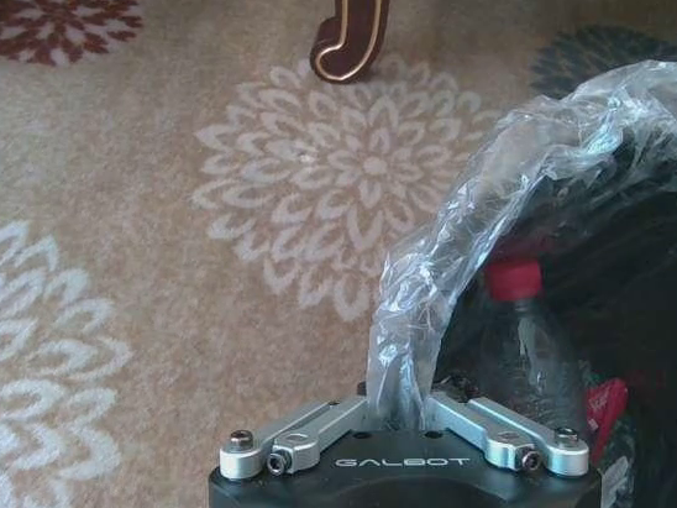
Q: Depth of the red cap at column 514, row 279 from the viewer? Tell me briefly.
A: Estimated at 207 millimetres.
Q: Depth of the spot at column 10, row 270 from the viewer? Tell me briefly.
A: Estimated at 522 millimetres.
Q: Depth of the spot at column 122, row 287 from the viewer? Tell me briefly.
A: Estimated at 525 millimetres.
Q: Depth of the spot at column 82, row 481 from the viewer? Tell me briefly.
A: Estimated at 429 millimetres.
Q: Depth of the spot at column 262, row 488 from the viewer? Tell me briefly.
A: Estimated at 120 millimetres.
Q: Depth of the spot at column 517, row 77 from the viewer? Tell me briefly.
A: Estimated at 763 millimetres.
